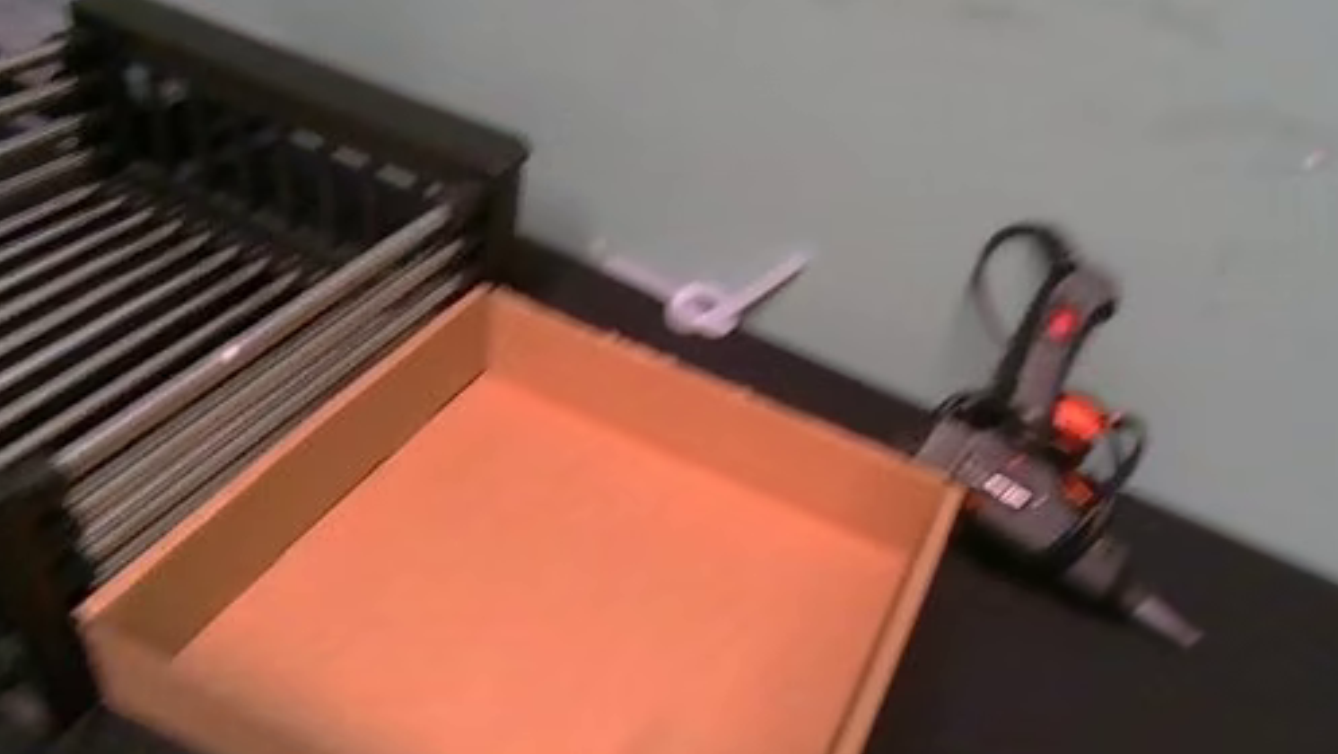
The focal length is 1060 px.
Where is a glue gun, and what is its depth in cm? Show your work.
Position in the image: (1016, 440)
Edges: (949, 473), (1142, 426)
Apparent size = √((1142 − 949)² + (473 − 426)²) = 199 px
Real size ≈ 7.6 cm
Depth = focal length × real size ÷ apparent size = 1060 × 7.6 ÷ 199 = 40.5 cm
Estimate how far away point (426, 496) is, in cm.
38.3
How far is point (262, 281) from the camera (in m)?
0.451
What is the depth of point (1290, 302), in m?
0.379
